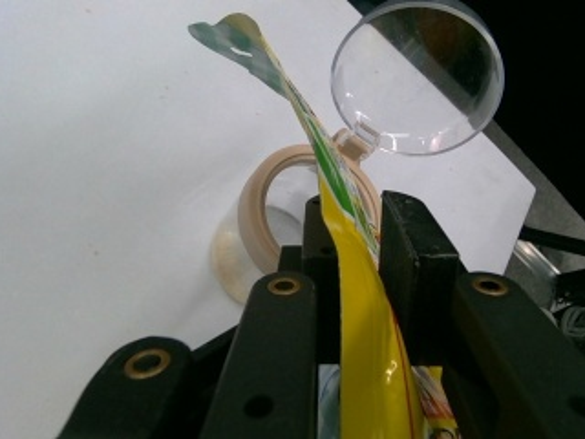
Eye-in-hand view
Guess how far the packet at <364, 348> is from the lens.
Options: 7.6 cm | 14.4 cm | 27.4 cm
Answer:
7.6 cm
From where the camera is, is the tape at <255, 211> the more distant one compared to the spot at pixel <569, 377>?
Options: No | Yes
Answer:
Yes
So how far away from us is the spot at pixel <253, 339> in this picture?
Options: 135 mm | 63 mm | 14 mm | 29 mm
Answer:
63 mm
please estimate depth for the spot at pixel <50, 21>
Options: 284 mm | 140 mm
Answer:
284 mm
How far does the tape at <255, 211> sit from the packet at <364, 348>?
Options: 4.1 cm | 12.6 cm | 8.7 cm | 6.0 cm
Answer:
12.6 cm
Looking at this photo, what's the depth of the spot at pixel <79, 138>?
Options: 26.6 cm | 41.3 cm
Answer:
26.6 cm
